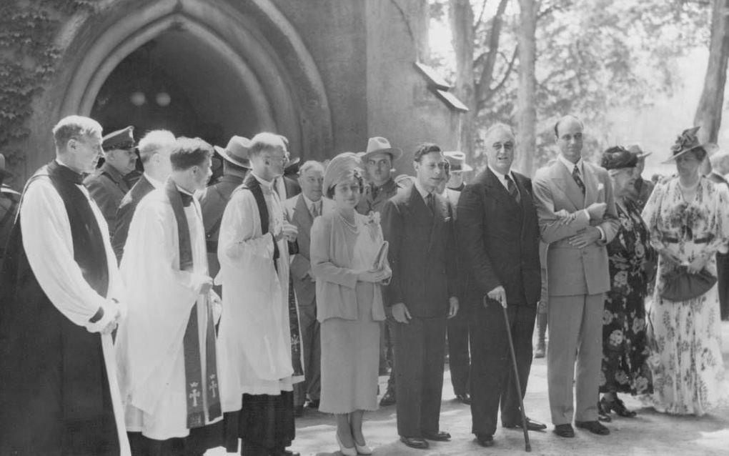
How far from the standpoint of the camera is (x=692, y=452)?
21.9 feet

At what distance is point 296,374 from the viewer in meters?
6.75

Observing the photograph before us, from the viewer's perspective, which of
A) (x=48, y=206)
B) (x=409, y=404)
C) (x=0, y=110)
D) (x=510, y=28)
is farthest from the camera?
(x=510, y=28)

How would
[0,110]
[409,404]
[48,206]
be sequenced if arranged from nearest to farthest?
1. [48,206]
2. [409,404]
3. [0,110]

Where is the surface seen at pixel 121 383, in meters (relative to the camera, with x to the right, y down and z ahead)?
(-1.34, 0.86, 5.52)

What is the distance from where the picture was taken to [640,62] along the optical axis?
28344mm

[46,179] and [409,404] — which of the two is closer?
[46,179]

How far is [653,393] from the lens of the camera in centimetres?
802

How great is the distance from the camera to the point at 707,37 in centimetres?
2198

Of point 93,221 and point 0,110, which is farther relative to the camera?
point 0,110

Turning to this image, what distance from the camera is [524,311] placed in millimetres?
6984

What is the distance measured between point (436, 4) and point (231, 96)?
1241 cm

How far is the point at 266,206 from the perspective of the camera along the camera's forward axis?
6.34 metres

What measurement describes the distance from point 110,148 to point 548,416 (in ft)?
12.8

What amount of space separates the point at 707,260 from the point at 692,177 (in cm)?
68

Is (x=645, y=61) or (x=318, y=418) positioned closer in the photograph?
(x=318, y=418)

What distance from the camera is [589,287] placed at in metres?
7.12

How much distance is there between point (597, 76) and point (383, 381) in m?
19.6

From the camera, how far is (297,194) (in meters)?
9.55

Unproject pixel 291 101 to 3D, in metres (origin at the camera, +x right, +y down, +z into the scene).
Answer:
(-0.83, -1.46, 11.48)

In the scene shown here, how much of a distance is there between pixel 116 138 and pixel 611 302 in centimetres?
391

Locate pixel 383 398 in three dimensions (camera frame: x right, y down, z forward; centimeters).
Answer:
(16, 144, 842)

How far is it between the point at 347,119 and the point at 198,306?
6115 mm
